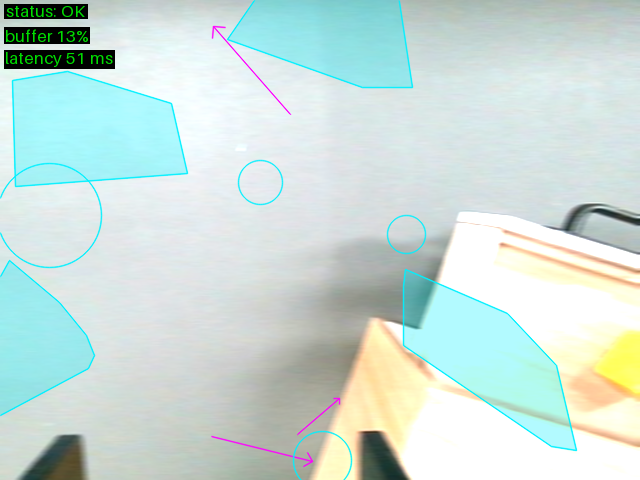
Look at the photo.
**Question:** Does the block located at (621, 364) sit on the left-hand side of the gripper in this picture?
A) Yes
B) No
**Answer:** B

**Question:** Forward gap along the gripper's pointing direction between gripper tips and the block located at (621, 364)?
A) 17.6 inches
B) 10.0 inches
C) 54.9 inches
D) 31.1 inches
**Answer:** B

